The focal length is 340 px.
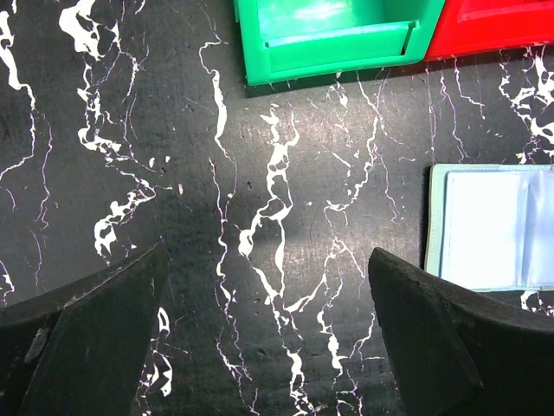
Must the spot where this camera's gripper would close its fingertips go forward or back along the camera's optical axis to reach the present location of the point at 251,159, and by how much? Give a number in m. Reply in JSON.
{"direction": "forward", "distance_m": 0.106}

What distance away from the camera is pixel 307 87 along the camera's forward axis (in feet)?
0.83

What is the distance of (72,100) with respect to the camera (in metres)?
0.24

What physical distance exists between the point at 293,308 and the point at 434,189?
143 millimetres

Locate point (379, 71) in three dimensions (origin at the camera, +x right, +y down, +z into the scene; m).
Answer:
(0.082, -0.105, 0.255)

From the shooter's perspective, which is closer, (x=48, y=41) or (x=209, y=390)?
(x=48, y=41)

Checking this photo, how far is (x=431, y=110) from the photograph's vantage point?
0.26m

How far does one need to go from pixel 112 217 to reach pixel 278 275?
5.25 inches

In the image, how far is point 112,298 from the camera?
3.87 inches

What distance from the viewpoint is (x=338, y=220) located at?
0.868 ft

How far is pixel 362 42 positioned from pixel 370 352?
23.3 cm

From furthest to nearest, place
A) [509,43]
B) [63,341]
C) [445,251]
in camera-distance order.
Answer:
[445,251] → [509,43] → [63,341]

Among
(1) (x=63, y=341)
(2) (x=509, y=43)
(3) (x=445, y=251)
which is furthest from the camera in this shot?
(3) (x=445, y=251)

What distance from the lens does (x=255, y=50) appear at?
0.653 ft

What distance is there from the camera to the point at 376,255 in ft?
0.46

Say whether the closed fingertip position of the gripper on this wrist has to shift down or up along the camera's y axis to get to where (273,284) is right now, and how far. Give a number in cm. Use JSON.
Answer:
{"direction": "down", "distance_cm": 3.9}

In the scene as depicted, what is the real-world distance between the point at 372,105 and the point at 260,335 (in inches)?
7.86

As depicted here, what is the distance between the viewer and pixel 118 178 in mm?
250

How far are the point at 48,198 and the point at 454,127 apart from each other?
313 millimetres

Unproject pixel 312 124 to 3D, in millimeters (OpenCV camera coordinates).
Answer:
(32, -65, 256)

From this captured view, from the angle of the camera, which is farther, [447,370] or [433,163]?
[433,163]

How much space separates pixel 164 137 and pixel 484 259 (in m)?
0.27

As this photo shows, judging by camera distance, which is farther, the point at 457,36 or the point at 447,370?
the point at 457,36

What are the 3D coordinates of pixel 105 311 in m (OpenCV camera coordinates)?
(-0.046, 0.028, 0.094)

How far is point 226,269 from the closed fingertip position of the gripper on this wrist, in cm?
12.1

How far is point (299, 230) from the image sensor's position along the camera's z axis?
26.3 cm

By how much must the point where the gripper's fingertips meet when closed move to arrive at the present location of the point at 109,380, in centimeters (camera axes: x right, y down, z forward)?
(-4.5, 3.0, -5.2)
